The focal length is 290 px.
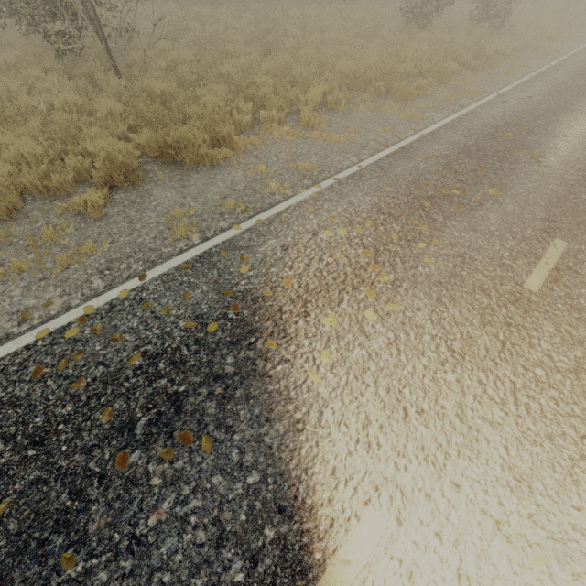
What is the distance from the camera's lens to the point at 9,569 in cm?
204

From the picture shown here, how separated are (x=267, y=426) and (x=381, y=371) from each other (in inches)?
51.0

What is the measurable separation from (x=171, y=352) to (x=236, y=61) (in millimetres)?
10174

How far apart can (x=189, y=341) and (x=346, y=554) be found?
2.34m

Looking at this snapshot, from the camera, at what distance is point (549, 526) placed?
235 cm

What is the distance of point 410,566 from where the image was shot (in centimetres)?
215

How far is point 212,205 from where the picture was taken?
517 centimetres

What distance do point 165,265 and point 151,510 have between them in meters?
2.79

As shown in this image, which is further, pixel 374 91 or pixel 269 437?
pixel 374 91

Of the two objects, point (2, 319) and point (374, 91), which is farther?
point (374, 91)

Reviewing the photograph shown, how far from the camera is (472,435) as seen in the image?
2740 millimetres

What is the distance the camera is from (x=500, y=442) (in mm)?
2717

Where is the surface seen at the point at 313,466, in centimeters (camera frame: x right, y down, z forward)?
(18, 149, 251)

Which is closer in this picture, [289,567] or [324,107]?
[289,567]

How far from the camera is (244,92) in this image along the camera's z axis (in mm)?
8008

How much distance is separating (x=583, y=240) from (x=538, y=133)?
14.5ft

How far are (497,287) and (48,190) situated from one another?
7.41 meters

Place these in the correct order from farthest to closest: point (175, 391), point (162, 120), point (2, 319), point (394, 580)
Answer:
point (162, 120) → point (2, 319) → point (175, 391) → point (394, 580)

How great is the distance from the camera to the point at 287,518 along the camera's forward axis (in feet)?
7.48

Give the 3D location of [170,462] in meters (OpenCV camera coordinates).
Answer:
(-1.03, 1.44, 2.48)

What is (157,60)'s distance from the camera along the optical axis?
9.19m

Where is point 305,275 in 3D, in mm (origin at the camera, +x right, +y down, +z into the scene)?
(166, -240, 3945)

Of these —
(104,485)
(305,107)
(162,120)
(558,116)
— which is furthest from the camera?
(558,116)
